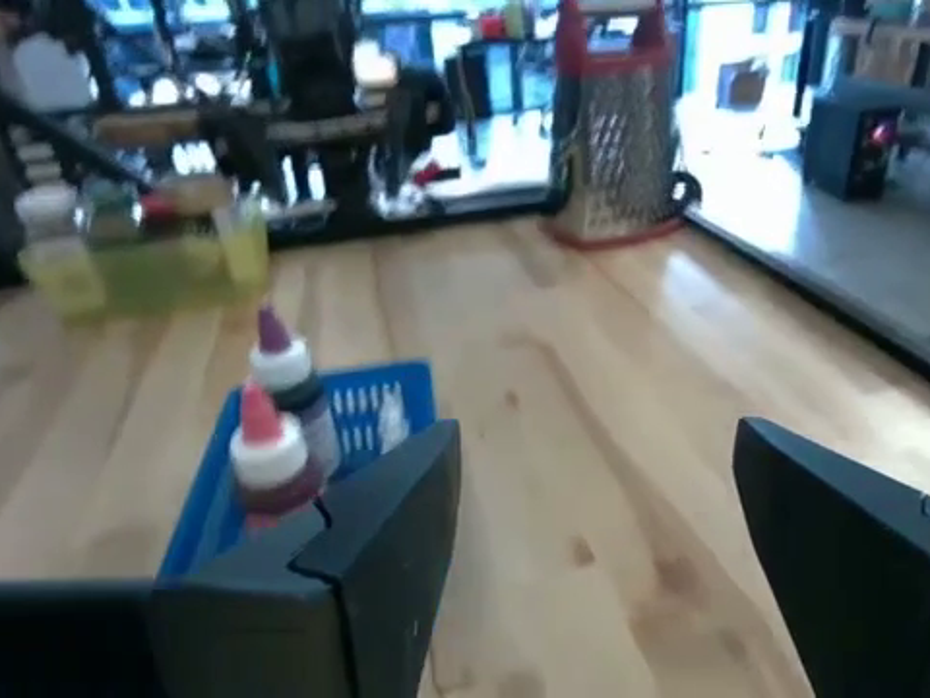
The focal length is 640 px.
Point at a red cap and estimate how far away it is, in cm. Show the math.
Location: (260, 417)
Edge pixels: (261, 388), (261, 443)
Size in pixels = 443 - 388 = 55 px
Actual size ~ 2.1 cm
Distance from the camera = focal length * actual size / size in pixels = 640 * 2.1 / 55 = 24.4 cm
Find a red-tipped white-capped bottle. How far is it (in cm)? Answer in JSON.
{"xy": [278, 475], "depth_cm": 24.8}
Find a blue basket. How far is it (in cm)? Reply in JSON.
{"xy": [210, 522], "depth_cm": 28.5}
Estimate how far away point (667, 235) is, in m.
0.70
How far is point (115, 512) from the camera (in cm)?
35.6
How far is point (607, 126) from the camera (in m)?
0.65
